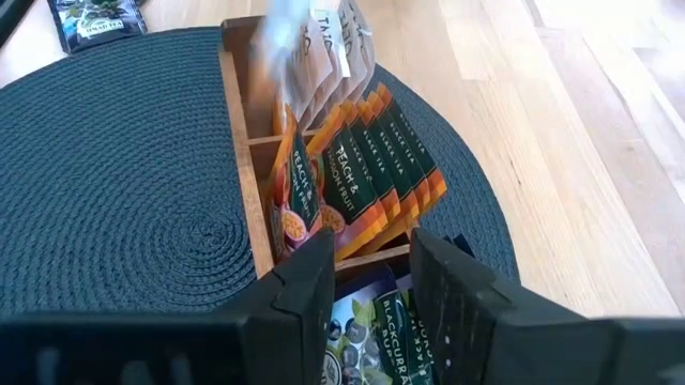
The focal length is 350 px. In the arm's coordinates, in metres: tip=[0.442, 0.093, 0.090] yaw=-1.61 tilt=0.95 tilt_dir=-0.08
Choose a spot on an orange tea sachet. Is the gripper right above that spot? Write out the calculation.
Orange tea sachet: at (353, 213)
Going straight down, the gripper lands at: (359, 304)
Error right in the picture ≈ -0.003 m
Error up in the picture ≈ 0.037 m
Picture right, in the arm's axes = (cos(yaw), sin(yaw)) = (cos(-1.61), sin(-1.61)) = (-0.039, -0.999)
Picture up, in the arm's axes = (-sin(yaw), cos(yaw)) = (0.999, -0.039)
Move = error right × picture right + error up × picture up = -0.003 × (-0.039, -0.999) + 0.037 × (0.999, -0.039) = (0.037, 0.002) m
New position = tip + move = (0.442, 0.093) + (0.037, 0.002) = (0.479, 0.095) m
Distance to move = √(0.037² + 0.002²) = 0.037 m
Lined up (within 0.02 m)? 0.037 ≥ 0.02, so no
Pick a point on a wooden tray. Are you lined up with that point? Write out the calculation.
Wooden tray: at (255, 143)
Going straight down, the gripper lands at: (359, 304)
Error right in the picture ≈ -0.056 m
Error up in the picture ≈ 0.080 m
Picture right, in the arm's axes = (cos(yaw), sin(yaw)) = (cos(-1.61), sin(-1.61)) = (-0.039, -0.999)
Picture up, in the arm's axes = (-sin(yaw), cos(yaw)) = (0.999, -0.039)
Move = error right × picture right + error up × picture up = -0.056 × (-0.039, -0.999) + 0.080 × (0.999, -0.039) = (0.082, 0.053) m
New position = tip + move = (0.442, 0.093) + (0.082, 0.053) = (0.524, 0.146) m
Distance to move = √(0.082² + 0.053²) = 0.098 m
Lined up (within 0.02 m)? 0.098 ≥ 0.02, so no
